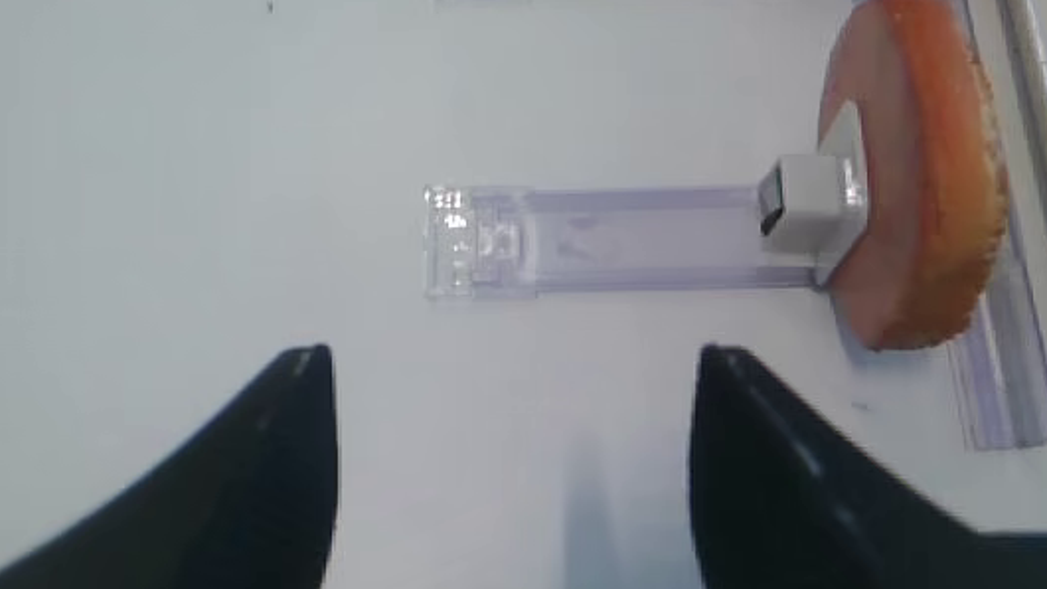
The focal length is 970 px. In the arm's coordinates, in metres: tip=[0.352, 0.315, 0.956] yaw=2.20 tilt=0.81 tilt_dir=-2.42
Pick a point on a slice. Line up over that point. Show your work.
Slice: pixel (909, 283)
Going straight down, the gripper lands at: (565, 510)
Gap right in the picture ≈ 0.086 m
Gap up in the picture ≈ 0.044 m
Picture right, in the arm's axes = (cos(yaw), sin(yaw)) = (cos(2.20), sin(2.20)) = (-0.589, 0.808)
Picture up, in the arm's axes = (-sin(yaw), cos(yaw)) = (-0.808, -0.589)
Move = gap right × picture right + gap up × picture up = 0.086 × (-0.589, 0.808) + 0.044 × (-0.808, -0.589) = (-0.086, 0.044) m
Target = tip + move = (0.352, 0.315) + (-0.086, 0.044) = (0.266, 0.359) m
Length of the move = √((-0.086)² + 0.044²) = 0.097 m
Lined up before moving (within 0.02 m)? 0.097 ≥ 0.02, so no
